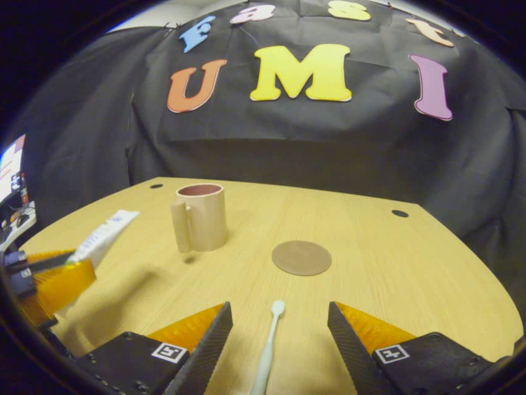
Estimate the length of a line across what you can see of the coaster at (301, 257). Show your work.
Actual size ≈ 9.7 cm
Opposite edges: (272, 258), (331, 258)
Size in the image = 331 - 272 = 59 px
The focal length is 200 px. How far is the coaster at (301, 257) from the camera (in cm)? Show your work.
Distance = focal length × actual size / size in the image = 200 × 9.7 / 59 = 32.9 cm
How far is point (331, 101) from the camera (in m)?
0.53
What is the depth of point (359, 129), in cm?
54.4
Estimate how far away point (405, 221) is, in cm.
48.2
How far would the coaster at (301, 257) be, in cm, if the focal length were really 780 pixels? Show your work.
Distance = focal length × actual size / size in the image = 780 × 9.7 / 59 = 128.2 cm
